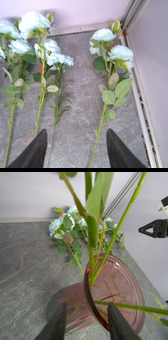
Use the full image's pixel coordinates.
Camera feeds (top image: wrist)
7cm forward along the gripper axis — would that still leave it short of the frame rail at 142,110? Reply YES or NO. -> YES
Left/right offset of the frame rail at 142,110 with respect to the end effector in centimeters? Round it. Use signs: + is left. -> -19
